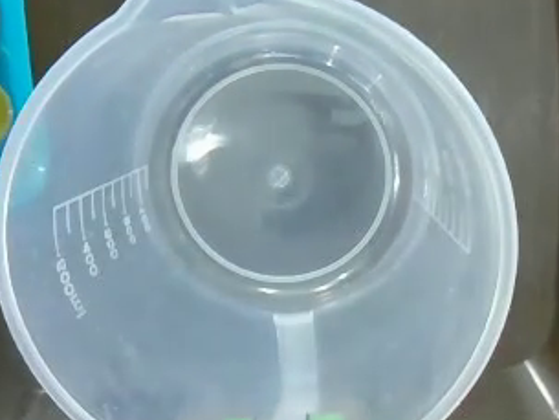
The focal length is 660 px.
(1) Quick one: pixel 8,217 nearer the lens than pixel 305,105?
1. No
2. Yes
Solution: 2
(2) If I'm looking through this camera, how far away is pixel 19,35?
1. 4.2 inches
2. 9.2 inches
Solution: 2
(3) Estimate depth: pixel 407,165.
1. 4.3 inches
2. 7.7 inches
Solution: 2
